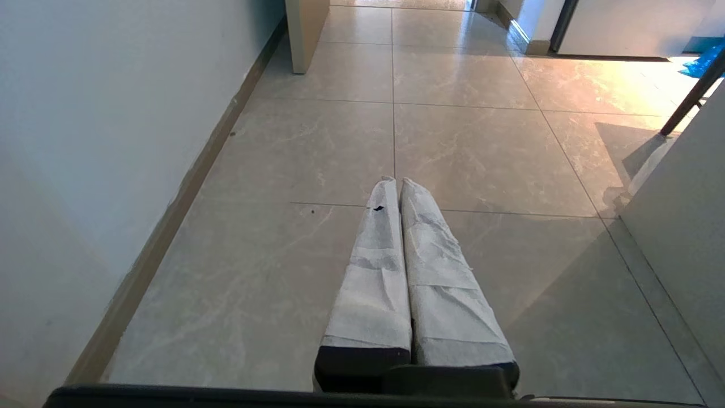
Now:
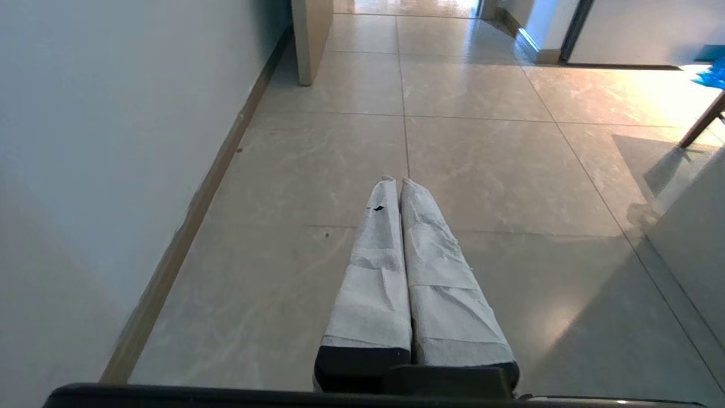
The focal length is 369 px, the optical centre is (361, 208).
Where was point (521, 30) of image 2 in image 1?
[513, 23]
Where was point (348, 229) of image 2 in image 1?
[333, 206]
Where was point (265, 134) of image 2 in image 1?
[258, 118]
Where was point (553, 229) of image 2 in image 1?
[530, 209]
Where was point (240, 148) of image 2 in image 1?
[233, 132]
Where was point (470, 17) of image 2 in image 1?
[465, 9]
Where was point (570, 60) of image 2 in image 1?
[559, 51]
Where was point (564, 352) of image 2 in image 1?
[532, 320]
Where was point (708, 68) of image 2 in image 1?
[695, 59]
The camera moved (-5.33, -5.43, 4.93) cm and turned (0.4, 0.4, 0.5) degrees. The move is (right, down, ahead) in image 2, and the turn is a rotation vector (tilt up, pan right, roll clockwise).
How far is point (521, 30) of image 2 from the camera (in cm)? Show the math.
In image 1: (513, 23)
Lens distortion: small
Without the rotation = (513, 23) rotated by (-0.4, -0.4, -0.5) degrees = (508, 25)
Parallax in x = 508 − 521 = -13 px
Pixels from centre = 508 − 361 = 147 px
Depth = (focal length × move right − pixels from centre × move ahead) ÷ parallax = (369 × (-5.33) − 147 × 4.93) ÷ (-13) = (-1966.77 − 724.71) ÷ (-13) = -2691.48 ÷ (-13) = 207.0 cm
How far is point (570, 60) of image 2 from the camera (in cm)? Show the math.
In image 1: (559, 51)
Lens distortion: small
Without the rotation = (559, 51) rotated by (-0.4, -0.4, -0.5) degrees = (554, 53)
Parallax in x = 554 − 570 = -16 px
Pixels from centre = 554 − 361 = 193 px
Depth = (focal length × move right − pixels from centre × move ahead) ÷ parallax = (369 × (-5.33) − 193 × 4.93) ÷ (-16) = (-1966.77 − 951.49) ÷ (-16) = -2918.26 ÷ (-16) = 182.4 cm
